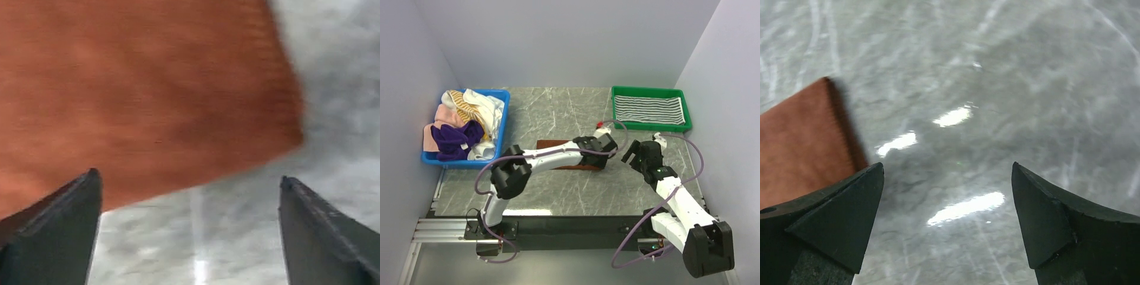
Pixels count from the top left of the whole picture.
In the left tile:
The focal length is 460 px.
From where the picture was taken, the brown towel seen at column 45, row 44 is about 0.19 m away.
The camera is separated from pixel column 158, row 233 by 0.22 m.
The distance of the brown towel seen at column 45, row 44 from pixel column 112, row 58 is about 0.03 m.
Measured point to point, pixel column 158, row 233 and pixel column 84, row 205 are 0.09 m apart.
